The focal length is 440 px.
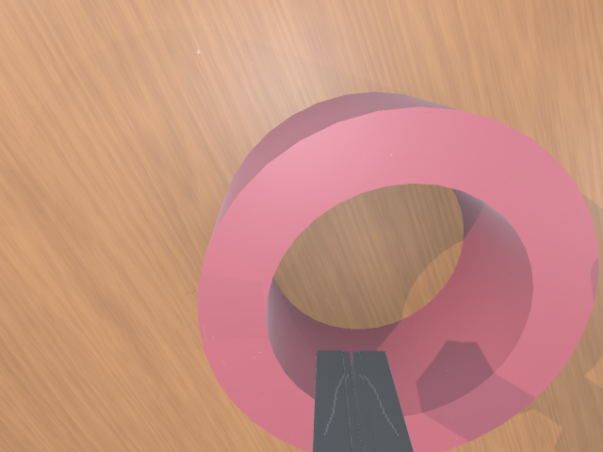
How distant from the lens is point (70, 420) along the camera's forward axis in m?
0.189

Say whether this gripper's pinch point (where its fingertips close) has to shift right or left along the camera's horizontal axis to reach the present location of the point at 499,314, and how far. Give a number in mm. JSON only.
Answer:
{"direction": "right", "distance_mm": 52}

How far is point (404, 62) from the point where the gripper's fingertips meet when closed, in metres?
0.102

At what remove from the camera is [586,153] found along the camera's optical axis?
0.160m

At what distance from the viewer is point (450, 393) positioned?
13.9 cm

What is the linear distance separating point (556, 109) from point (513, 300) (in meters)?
0.071

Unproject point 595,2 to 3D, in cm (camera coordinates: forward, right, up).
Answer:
(14.2, 9.6, 7.3)

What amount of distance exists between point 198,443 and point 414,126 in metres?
0.171

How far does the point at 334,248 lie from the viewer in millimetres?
168

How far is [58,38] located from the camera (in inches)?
5.35

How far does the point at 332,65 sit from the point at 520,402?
12.4cm

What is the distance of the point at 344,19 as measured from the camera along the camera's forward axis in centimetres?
13.9

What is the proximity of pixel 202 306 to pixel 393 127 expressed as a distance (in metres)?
0.068

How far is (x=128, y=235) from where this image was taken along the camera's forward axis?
0.161 m

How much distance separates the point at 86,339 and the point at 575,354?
0.209 meters

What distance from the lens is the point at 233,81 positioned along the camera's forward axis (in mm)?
144

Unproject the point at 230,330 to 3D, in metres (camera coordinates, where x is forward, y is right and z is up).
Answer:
(0.122, -0.020, -0.029)

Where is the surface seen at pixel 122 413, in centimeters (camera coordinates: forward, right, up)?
(19.0, -7.7, -8.2)

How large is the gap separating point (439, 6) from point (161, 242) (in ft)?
0.410

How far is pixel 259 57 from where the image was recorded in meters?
0.142

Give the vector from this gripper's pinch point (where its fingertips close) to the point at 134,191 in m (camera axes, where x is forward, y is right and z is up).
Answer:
(0.050, -0.071, 0.049)
